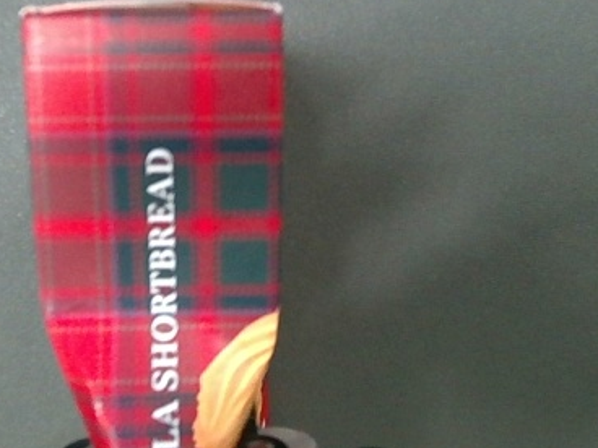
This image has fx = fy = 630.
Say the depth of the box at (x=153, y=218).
The depth is 92 mm.

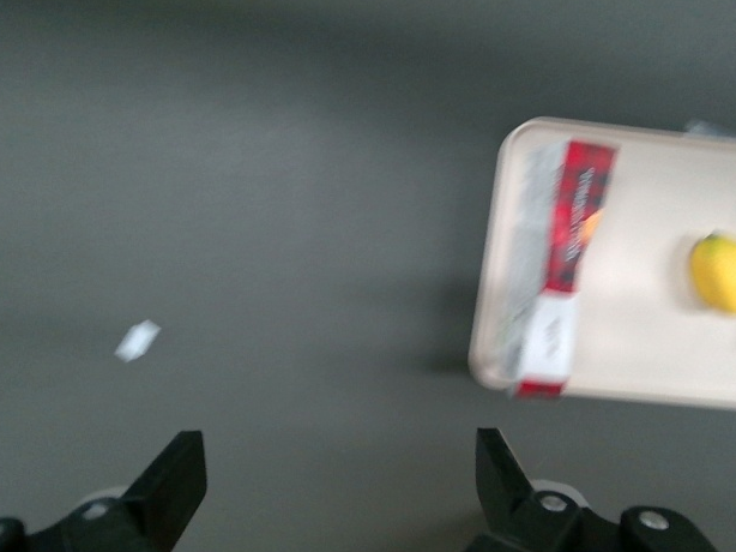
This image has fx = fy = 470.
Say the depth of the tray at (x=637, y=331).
The depth is 483 mm.

